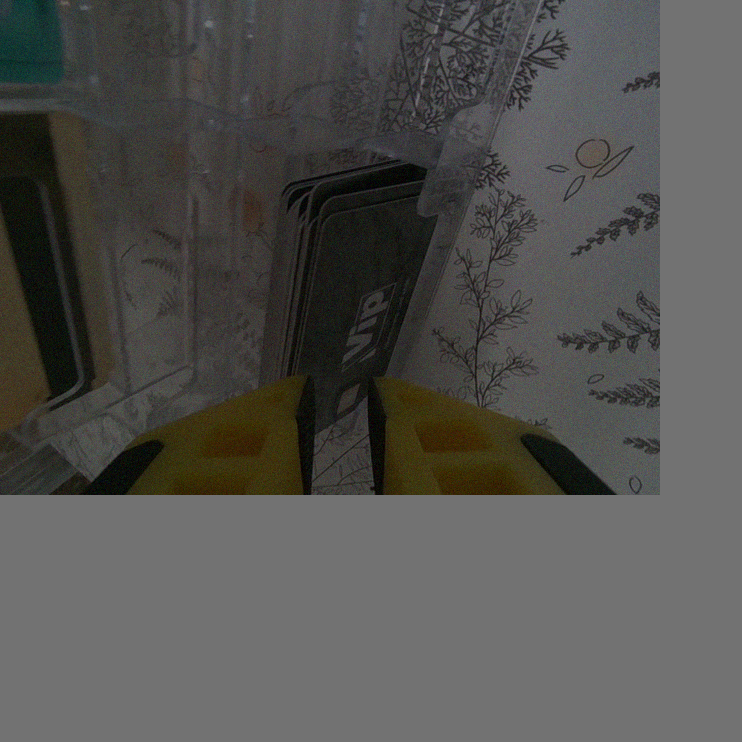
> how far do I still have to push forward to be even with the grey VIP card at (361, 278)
2.3 centimetres in the pointing direction.
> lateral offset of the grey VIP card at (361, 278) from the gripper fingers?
Estimate: 0.6 centimetres right.
